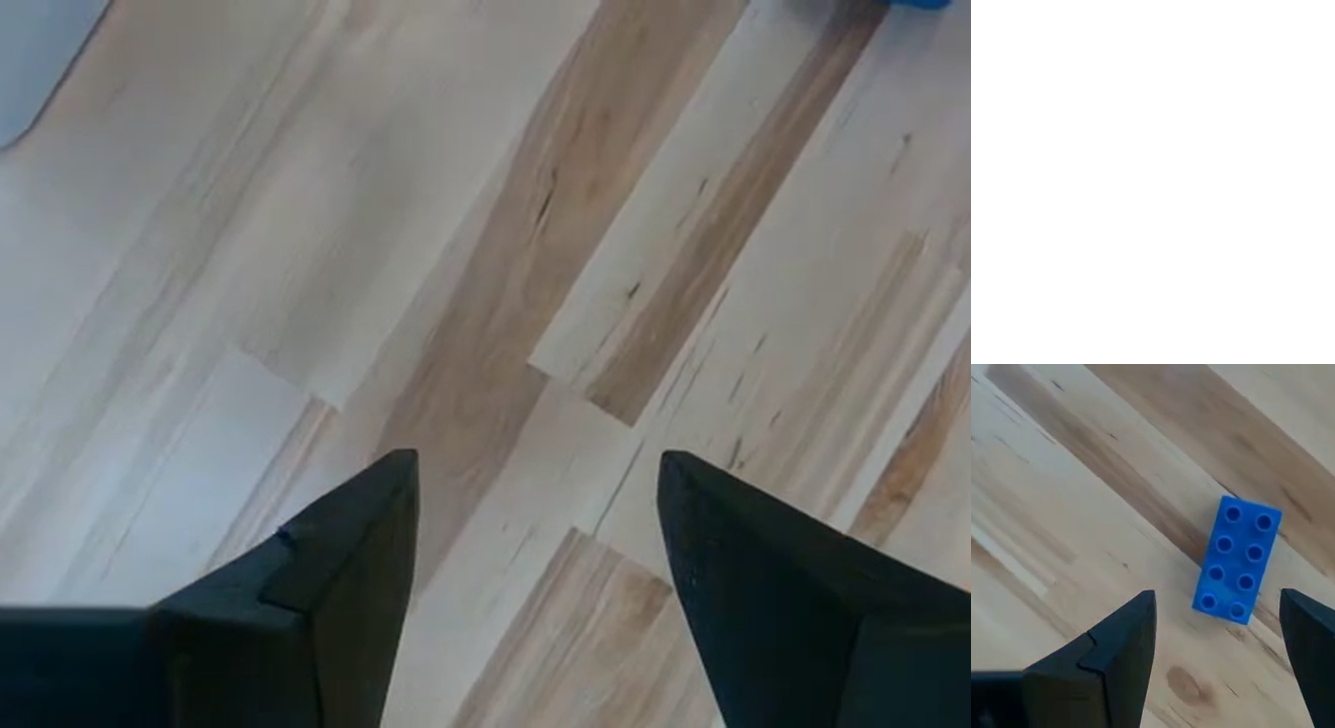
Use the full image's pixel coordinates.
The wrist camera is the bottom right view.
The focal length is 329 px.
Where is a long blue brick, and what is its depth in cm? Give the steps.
Pixel: (1235, 559)
Opposite edges: (1219, 617), (1253, 503)
Span in the image = √((1253 - 1219)² + (617 - 503)²) = 119 px
Physical span ≈ 6.3 cm
Depth = focal length × physical span / span in the image = 329 × 6.3 / 119 = 17.4 cm
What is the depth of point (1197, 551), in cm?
19.6
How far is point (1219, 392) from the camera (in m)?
0.181
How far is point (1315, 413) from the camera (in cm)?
17.6
